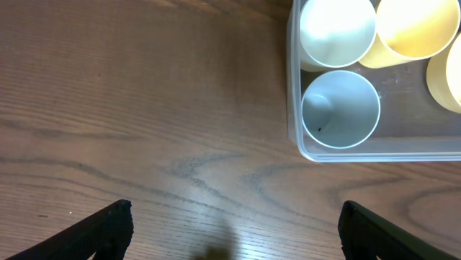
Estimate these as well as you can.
Prompt: pointing at the yellow bowl at (444, 68): required horizontal and vertical move
Response: 24.4 centimeters to the right, 1.9 centimeters up

Prompt: How far forward must the end effector still travel before its fingertips draw even with the yellow bowl at (444, 68)?
Response: 20.1 centimeters

